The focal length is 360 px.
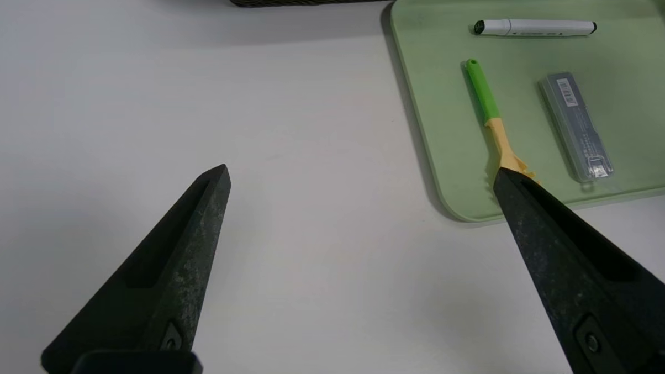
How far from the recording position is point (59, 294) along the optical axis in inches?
10.90

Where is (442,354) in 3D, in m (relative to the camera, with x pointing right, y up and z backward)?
(0.092, -0.140, -0.294)

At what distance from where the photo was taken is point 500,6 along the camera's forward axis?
0.427m

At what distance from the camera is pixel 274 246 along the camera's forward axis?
1.009ft

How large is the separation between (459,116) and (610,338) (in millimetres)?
325

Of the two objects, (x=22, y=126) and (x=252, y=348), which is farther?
(x=22, y=126)

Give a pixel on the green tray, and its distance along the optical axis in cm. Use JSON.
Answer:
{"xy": [635, 100], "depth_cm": 40.5}

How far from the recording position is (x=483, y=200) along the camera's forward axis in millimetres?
342

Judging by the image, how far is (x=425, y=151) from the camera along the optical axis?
0.354 m

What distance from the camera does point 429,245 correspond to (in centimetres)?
32.3

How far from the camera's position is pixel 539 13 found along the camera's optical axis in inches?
16.99

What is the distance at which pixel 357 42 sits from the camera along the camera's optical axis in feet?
1.274

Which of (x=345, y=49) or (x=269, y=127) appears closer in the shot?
(x=269, y=127)

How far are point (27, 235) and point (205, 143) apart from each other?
15.8 cm

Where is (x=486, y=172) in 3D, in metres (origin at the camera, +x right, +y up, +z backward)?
(0.153, 0.014, -0.352)

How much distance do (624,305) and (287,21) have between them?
39.2 cm

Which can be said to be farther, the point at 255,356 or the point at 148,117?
the point at 148,117

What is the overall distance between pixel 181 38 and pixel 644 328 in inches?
16.07
